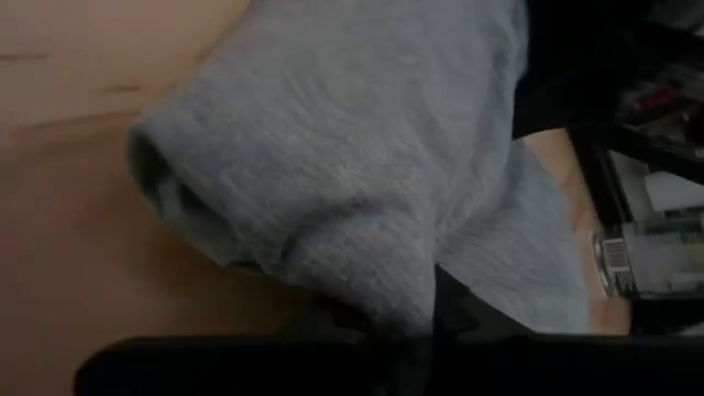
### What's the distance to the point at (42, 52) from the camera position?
Looks like 7.6 cm.

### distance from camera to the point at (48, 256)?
I'd say 6.9 cm.

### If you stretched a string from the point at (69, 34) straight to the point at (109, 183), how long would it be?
~3.6 cm

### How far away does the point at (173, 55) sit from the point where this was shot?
Looks like 9.6 cm.

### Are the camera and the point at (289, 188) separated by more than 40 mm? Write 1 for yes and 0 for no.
1

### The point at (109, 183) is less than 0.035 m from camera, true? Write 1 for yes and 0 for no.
0

